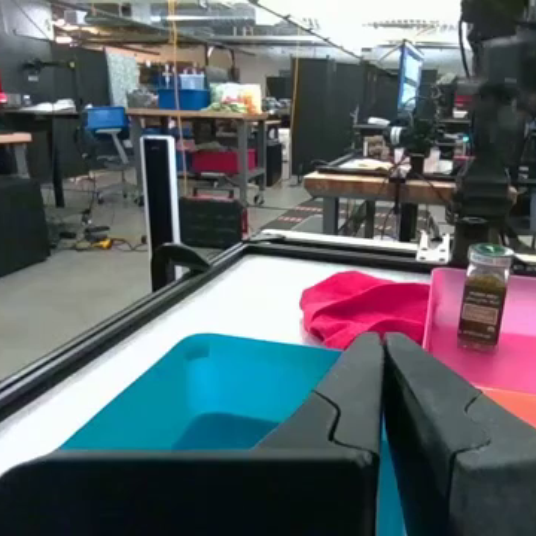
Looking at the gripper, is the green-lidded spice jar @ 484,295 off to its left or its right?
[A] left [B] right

B

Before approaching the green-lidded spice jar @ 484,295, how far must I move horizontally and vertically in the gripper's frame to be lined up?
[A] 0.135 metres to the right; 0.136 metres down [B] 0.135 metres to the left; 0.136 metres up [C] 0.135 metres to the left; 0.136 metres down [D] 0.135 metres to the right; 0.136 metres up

A

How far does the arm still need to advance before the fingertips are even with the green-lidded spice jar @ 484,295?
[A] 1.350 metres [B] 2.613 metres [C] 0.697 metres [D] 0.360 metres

D

